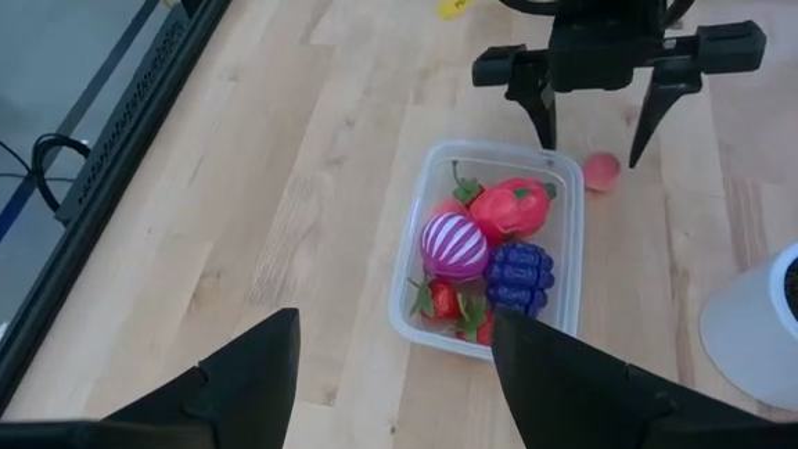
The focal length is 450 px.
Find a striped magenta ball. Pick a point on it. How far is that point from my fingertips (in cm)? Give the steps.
Where the fingertips would meet: at (399, 333), depth ≈ 11.0 cm
Striped magenta ball: at (455, 245), depth ≈ 32.2 cm
Ahead = object depth - fingertip depth = 32.2 - 11.0 = 21.2 cm
Right of the fingertips ≈ 5.9 cm
Down from the fingertips ≈ -2.5 cm
Straight-line distance = √(ahead² + right² + down²) = √(21.2² + 5.9² + (-2.5)²) = 22.1 cm
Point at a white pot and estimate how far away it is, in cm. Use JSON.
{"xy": [757, 327], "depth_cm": 27.3}
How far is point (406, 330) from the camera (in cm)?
29.6
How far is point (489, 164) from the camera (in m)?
0.368
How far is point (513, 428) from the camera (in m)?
0.310
